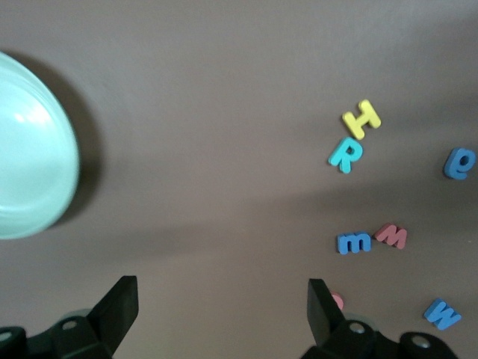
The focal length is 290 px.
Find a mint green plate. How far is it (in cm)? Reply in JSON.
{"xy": [39, 149], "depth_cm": 31.3}
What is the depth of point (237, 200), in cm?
33.3
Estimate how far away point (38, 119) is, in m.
0.30
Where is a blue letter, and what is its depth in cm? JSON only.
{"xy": [349, 151], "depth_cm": 31.8}
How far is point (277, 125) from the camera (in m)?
0.31
